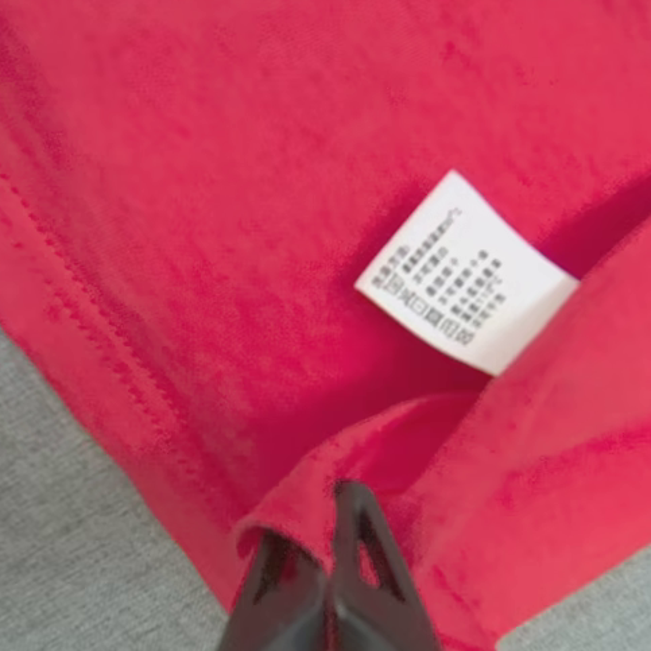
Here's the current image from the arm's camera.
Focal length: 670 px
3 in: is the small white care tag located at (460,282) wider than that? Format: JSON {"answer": false}
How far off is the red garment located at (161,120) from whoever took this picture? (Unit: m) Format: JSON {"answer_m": 0.112}
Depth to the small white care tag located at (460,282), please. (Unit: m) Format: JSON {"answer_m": 0.122}
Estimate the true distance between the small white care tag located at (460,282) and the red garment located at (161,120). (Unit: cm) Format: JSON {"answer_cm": 5.9}
